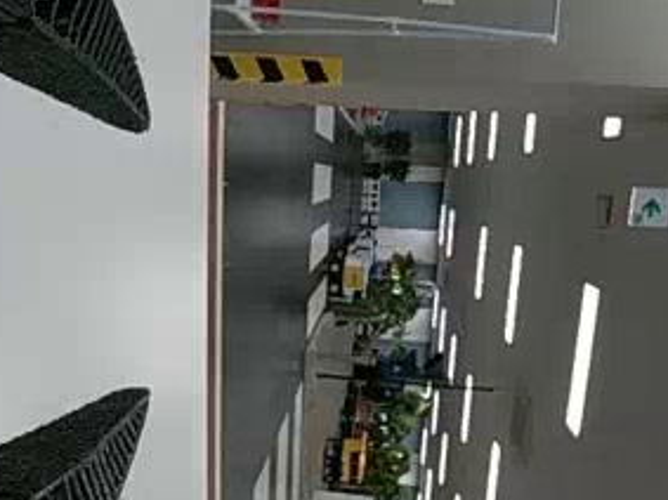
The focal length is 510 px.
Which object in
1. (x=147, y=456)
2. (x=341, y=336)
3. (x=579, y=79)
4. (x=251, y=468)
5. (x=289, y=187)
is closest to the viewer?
(x=147, y=456)

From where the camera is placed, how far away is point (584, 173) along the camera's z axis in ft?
14.489

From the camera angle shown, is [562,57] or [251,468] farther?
[251,468]

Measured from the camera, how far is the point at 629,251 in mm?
3503

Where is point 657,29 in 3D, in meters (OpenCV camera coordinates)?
(1.242, -0.848, 1.916)

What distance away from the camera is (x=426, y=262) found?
37.341 feet

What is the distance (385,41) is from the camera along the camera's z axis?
81.26 inches

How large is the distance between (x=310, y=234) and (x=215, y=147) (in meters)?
3.567

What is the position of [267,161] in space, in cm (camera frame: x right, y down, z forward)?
(-54.1, -73.1, 427.1)

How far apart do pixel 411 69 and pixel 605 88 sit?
30.92 inches

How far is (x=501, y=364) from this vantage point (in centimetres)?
682.4

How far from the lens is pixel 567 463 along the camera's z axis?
4.397 metres

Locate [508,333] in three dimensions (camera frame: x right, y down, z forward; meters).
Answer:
(2.224, 1.067, 6.400)

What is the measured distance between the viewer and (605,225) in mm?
3909

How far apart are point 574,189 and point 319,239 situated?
3768 mm

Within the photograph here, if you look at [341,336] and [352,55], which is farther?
[341,336]

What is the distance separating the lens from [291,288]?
5.584 m

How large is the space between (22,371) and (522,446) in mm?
6269

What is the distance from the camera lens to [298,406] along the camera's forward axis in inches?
249.16

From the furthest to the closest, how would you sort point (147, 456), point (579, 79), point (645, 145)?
point (645, 145)
point (579, 79)
point (147, 456)

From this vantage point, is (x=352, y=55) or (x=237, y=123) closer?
(x=352, y=55)

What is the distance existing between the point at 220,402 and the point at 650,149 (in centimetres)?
328.8

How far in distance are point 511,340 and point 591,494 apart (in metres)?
2.628
